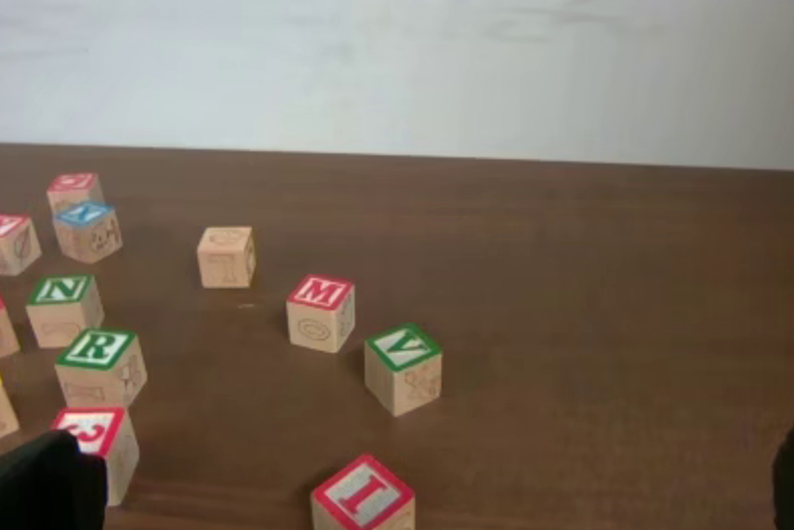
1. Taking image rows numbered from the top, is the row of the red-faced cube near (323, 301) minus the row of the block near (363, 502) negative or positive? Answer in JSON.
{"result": "negative"}
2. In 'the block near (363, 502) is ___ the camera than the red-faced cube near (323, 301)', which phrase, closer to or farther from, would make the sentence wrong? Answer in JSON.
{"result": "farther from"}
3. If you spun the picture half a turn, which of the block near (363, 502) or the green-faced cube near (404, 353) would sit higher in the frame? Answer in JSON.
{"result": "the block"}
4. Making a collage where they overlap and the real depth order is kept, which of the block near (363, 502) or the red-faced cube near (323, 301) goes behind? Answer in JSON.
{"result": "the red-faced cube"}
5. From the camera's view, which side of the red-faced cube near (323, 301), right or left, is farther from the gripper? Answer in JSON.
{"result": "left"}
